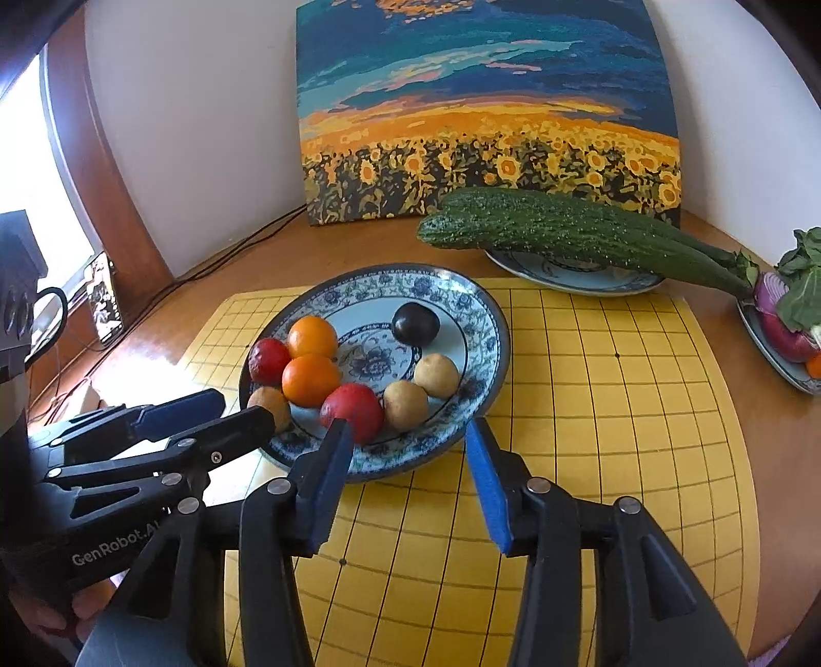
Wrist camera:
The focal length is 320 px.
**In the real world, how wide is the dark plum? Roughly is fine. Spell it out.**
twenty-nine millimetres

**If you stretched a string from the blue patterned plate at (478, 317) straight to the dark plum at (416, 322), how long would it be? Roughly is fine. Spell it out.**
forty-two millimetres

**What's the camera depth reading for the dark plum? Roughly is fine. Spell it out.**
one hundred eighty-eight millimetres

